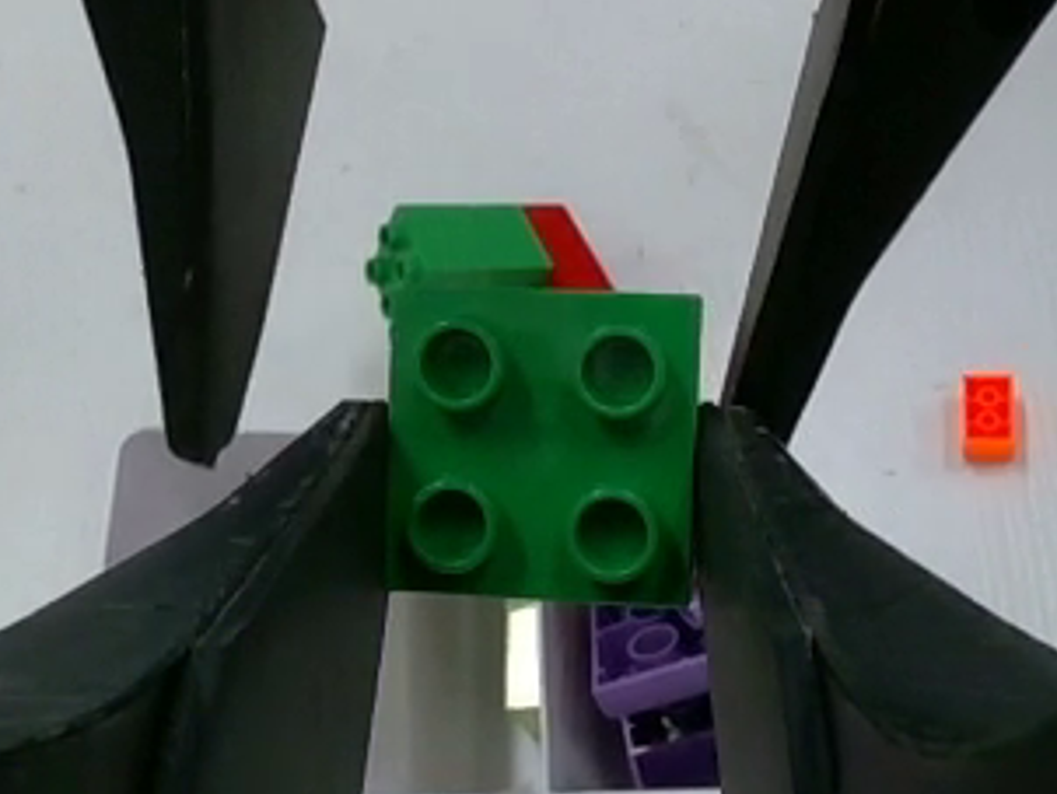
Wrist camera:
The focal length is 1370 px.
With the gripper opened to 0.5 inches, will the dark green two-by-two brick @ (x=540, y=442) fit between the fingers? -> No
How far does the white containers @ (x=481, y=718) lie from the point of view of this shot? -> 16.6 inches
